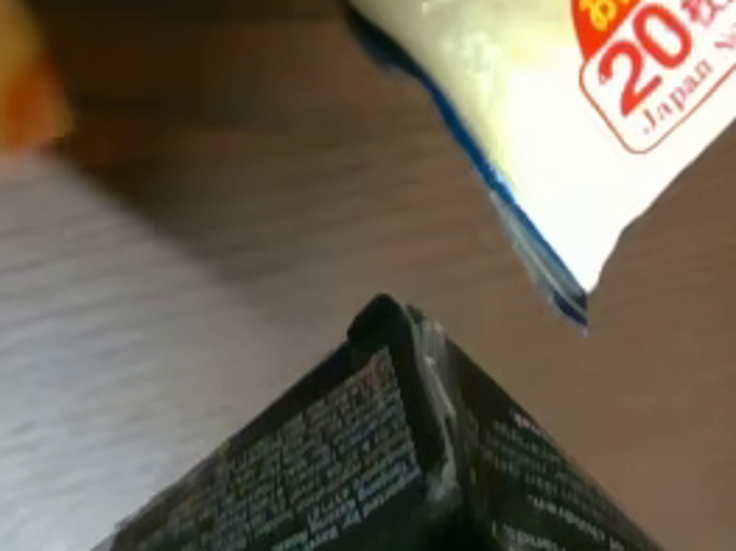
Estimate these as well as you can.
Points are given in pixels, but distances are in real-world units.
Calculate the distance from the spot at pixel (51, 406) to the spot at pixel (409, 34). 9.6 cm
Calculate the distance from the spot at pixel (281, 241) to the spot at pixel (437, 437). 11.2 cm
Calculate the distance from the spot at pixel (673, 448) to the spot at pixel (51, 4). 18.4 cm
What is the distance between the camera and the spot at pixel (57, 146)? 15.8 cm
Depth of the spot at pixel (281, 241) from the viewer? 18.0 cm
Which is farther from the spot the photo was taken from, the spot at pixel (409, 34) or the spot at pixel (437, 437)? The spot at pixel (409, 34)
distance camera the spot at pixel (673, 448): 24.0 cm
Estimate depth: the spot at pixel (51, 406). 17.1 cm
